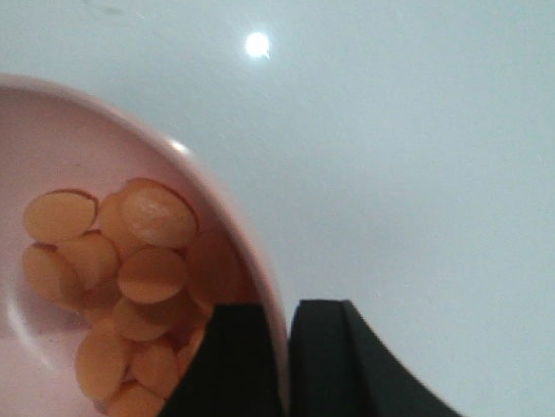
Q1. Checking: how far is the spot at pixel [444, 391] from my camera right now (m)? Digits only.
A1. 0.242

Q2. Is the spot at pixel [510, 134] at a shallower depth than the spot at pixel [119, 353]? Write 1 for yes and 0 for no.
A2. 0

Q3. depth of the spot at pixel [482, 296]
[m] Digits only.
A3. 0.249

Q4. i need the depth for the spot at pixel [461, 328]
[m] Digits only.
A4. 0.247

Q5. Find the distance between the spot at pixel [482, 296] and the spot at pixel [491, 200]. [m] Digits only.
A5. 0.049

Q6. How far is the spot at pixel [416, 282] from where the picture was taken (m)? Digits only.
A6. 0.252

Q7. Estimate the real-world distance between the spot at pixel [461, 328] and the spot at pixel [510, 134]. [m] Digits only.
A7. 0.103

